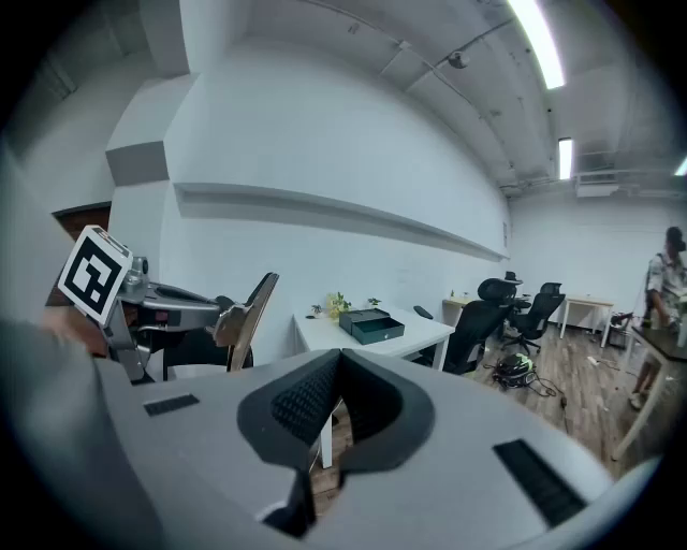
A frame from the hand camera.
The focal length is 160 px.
Which has the lower depth value, pixel (380, 375) or pixel (436, 243)? -> Pixel (380, 375).
depth check: pixel (439, 360) vs pixel (452, 303), which is farther -> Pixel (452, 303).
I'd like the distance from the camera to pixel (324, 328). -> 81.5 centimetres.
I need to know: is pixel (333, 257) over 50 centimetres from the camera? -> Yes.
